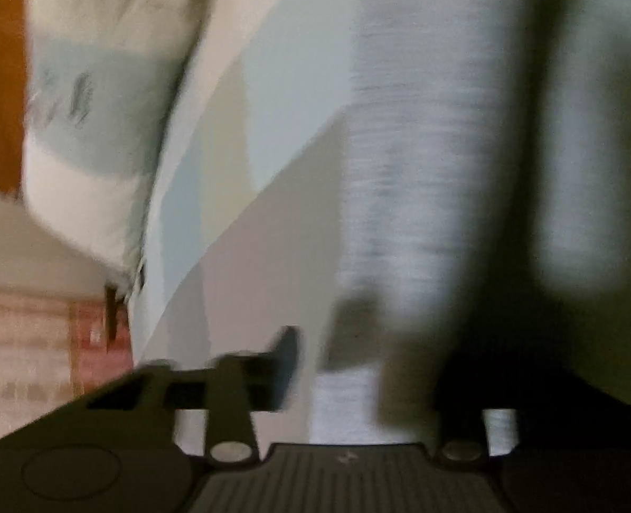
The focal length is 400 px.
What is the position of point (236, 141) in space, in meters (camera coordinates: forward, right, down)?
(0.272, -0.057, -0.081)

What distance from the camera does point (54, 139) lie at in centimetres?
59.5

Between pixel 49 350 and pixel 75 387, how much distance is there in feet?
0.758

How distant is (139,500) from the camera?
47mm

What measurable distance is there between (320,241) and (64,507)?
136 millimetres

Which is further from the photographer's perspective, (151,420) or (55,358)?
(55,358)

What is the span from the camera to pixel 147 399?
3.07 inches

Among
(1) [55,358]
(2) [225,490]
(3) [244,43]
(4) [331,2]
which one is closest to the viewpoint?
(2) [225,490]

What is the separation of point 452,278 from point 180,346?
36.8 cm

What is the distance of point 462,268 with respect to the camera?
0.098m

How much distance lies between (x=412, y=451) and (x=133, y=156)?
25.94 inches

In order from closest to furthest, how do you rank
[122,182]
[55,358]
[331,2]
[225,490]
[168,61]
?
[225,490], [331,2], [168,61], [122,182], [55,358]

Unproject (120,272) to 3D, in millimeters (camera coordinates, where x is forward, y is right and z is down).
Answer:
(807, -430, 37)

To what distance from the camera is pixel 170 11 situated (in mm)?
453

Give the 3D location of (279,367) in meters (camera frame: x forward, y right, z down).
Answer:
(0.109, -0.010, 0.031)

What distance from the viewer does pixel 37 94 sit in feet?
1.853

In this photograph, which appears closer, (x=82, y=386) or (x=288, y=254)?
(x=288, y=254)

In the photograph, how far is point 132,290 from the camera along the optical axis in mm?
978

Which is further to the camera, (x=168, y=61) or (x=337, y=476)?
(x=168, y=61)

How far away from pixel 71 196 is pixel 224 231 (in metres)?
0.566

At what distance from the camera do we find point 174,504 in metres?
0.048

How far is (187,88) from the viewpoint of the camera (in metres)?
0.482

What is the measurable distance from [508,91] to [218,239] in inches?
9.33
